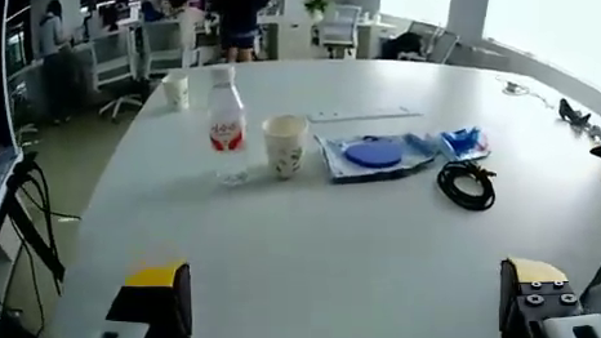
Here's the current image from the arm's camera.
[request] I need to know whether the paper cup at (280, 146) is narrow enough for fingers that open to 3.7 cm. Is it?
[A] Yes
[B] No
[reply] B
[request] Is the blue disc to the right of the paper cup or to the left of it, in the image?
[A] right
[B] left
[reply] A
